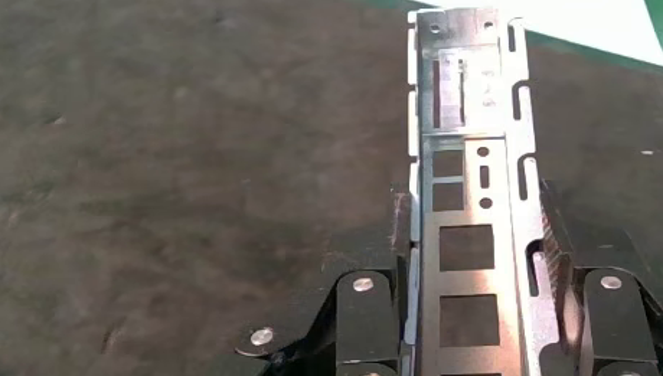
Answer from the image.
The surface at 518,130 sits 16.8 centimeters from the camera.
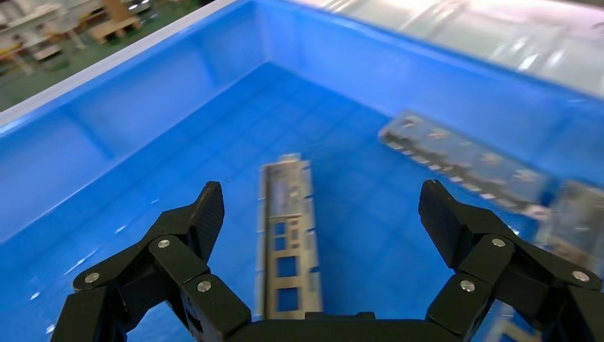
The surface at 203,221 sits 12.7 centimeters from the camera.
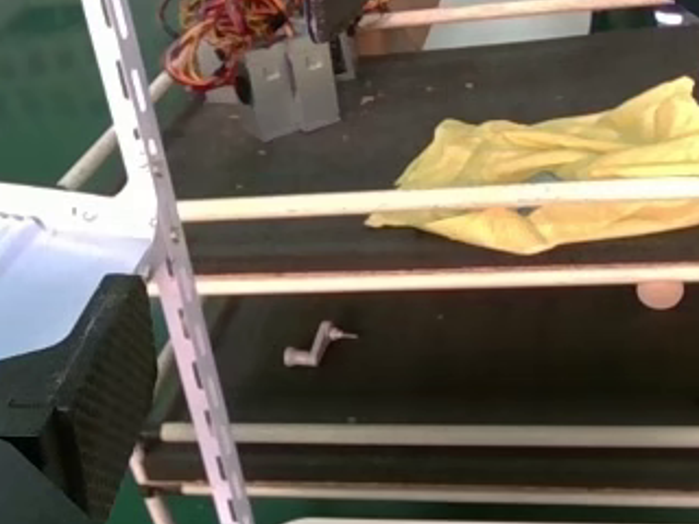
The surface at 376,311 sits 174.8 centimeters from the camera.
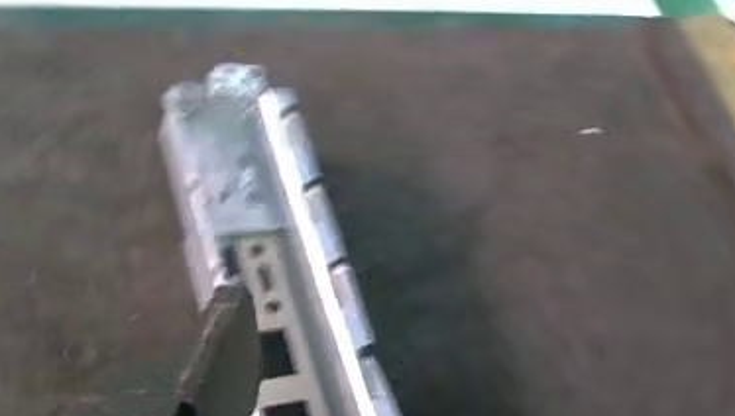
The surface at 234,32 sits 29.6 centimeters from the camera.
